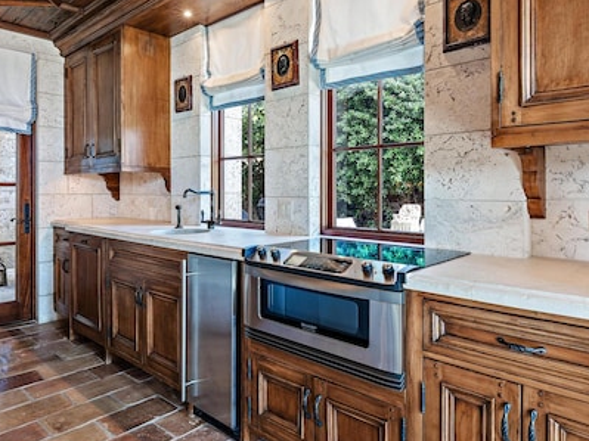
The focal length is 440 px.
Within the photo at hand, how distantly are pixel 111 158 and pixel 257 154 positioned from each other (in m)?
1.20

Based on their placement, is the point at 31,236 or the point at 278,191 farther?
the point at 31,236

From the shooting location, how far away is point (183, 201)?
11.4 feet

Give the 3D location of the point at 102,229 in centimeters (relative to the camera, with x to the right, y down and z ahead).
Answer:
(-133, 6, 302)

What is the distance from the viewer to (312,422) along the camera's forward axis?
186 centimetres

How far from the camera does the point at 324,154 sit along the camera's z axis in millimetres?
2671

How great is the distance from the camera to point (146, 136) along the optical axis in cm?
345

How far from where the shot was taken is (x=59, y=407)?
2497mm

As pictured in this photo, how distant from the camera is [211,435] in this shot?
2264 mm

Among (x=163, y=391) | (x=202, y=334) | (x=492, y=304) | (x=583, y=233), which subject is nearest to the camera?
(x=492, y=304)

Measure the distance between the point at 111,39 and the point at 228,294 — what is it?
8.02 ft

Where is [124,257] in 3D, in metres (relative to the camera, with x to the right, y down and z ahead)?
(-1.10, 0.23, 2.83)

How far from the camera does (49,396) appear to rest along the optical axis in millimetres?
2630

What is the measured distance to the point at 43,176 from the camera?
3.95 meters

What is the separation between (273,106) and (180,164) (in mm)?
1088

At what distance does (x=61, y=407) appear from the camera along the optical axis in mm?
2497

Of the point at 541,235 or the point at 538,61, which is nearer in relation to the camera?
the point at 538,61

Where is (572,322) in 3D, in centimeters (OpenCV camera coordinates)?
(76, 28, 125)

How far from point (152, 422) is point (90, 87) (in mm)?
2733

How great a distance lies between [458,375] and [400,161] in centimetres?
126

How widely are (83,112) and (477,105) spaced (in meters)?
3.26

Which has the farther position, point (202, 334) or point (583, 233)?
point (202, 334)

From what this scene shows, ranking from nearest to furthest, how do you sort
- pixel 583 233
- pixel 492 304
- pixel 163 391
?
pixel 492 304 → pixel 583 233 → pixel 163 391
